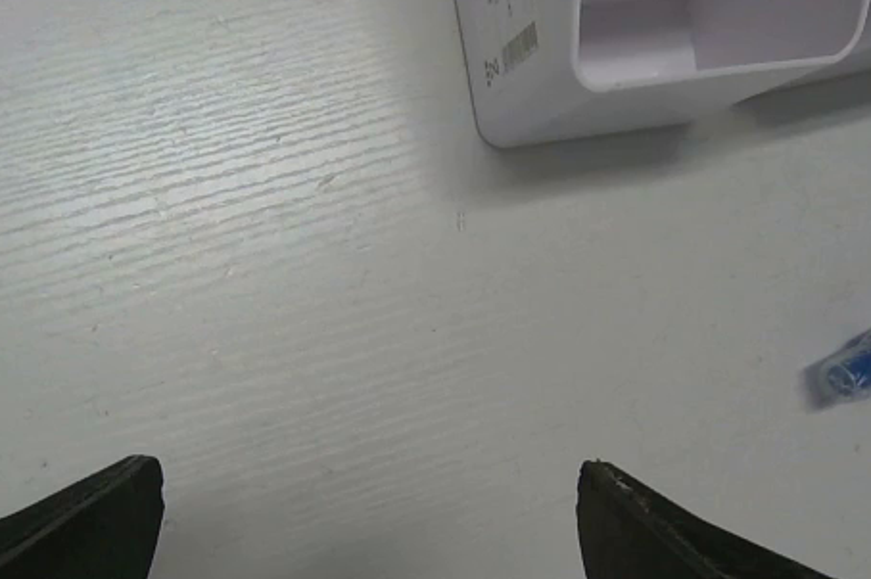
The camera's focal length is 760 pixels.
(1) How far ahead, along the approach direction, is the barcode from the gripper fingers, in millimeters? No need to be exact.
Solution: Approximately 131 mm
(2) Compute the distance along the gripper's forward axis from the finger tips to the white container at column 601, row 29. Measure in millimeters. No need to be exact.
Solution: Approximately 192 mm
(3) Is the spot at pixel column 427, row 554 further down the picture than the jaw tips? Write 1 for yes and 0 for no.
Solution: 1
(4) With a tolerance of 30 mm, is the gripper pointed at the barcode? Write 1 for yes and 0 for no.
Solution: 0
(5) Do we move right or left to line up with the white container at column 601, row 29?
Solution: Right
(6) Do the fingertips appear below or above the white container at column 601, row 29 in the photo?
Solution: Below
